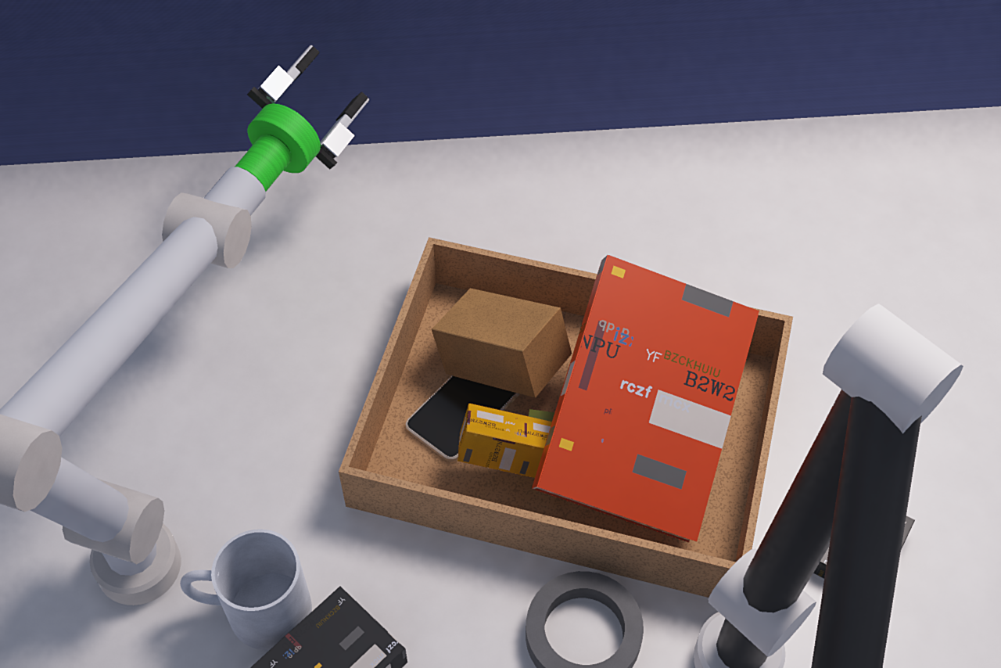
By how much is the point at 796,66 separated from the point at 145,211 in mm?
792

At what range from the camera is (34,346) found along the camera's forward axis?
4.712 feet

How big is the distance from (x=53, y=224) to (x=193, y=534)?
0.452m

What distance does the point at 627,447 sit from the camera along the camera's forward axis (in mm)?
1264

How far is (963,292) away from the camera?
58.39 inches

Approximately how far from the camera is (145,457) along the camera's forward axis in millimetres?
1359

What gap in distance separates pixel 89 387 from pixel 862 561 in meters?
0.614

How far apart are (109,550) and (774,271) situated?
787 mm

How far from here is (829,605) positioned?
891 millimetres

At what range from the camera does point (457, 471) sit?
53.08 inches

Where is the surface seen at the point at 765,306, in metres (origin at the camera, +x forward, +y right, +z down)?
(1.471, 0.299, -0.031)

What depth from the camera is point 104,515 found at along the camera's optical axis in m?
1.125

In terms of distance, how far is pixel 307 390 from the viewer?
1406 mm

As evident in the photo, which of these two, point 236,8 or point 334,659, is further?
point 236,8

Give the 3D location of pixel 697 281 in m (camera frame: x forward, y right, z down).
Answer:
(1.490, 0.225, -0.060)

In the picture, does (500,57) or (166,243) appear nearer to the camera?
(166,243)

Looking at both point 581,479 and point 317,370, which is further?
point 317,370
